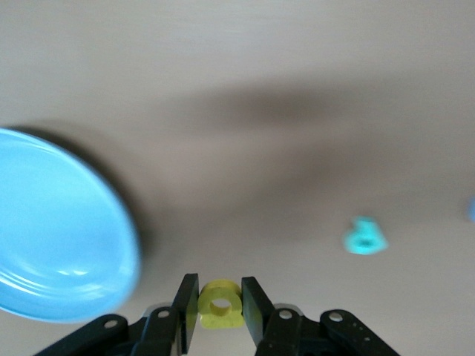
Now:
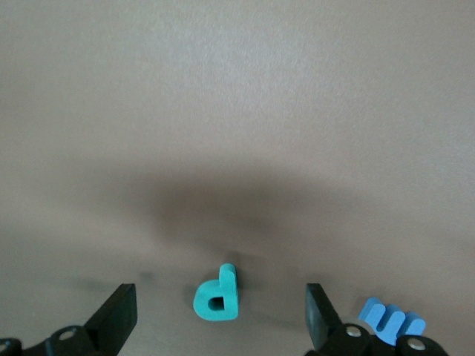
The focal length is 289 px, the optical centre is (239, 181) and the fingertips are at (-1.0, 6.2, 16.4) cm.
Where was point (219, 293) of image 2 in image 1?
[366, 237]
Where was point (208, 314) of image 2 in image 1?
[366, 251]
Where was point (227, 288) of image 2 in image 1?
[370, 233]
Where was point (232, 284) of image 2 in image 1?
[375, 229]
